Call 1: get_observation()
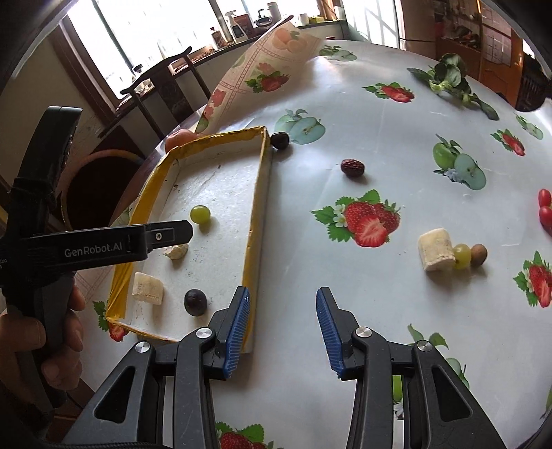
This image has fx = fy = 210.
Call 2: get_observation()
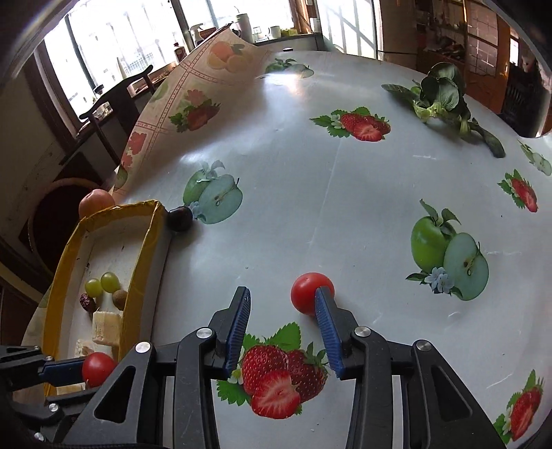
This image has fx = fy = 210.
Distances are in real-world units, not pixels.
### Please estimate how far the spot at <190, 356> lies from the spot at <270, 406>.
about 9.5 cm

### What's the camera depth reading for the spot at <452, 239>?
about 14.2 cm

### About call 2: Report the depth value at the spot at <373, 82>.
about 24.4 cm

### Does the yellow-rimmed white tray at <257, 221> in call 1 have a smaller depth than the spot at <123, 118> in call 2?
yes

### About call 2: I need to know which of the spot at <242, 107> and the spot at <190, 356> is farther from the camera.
the spot at <242, 107>

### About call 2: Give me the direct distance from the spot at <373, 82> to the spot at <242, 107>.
about 21.0 cm

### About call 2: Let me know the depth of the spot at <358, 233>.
about 16.7 cm

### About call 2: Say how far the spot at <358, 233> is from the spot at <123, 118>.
about 122.2 cm

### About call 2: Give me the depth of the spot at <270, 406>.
about 11.4 cm

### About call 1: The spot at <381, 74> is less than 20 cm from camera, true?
no

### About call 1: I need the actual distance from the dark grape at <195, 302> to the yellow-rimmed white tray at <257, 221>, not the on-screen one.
about 10.2 cm

